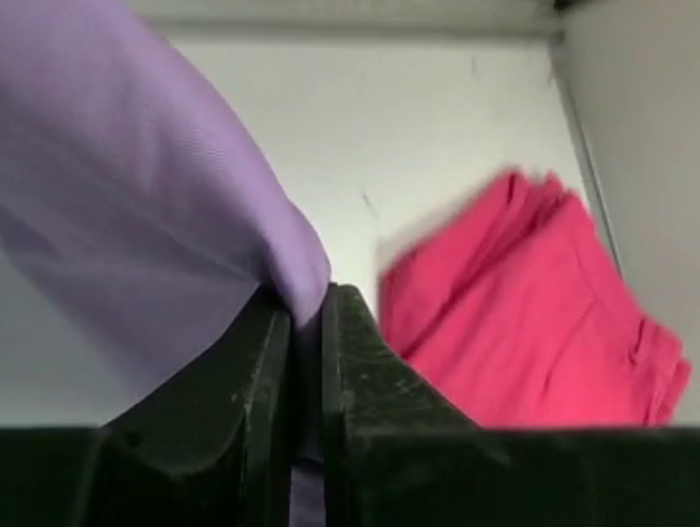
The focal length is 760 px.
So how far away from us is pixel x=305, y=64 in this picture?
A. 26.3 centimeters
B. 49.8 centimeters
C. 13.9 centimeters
B
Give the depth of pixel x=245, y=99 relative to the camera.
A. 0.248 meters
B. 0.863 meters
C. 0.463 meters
C
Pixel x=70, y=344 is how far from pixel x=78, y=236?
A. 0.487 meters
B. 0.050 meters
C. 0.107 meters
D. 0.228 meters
D
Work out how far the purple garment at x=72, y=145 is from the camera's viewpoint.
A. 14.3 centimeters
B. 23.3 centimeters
A
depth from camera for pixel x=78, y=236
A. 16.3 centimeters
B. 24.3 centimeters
A
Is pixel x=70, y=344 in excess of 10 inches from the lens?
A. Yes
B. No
A
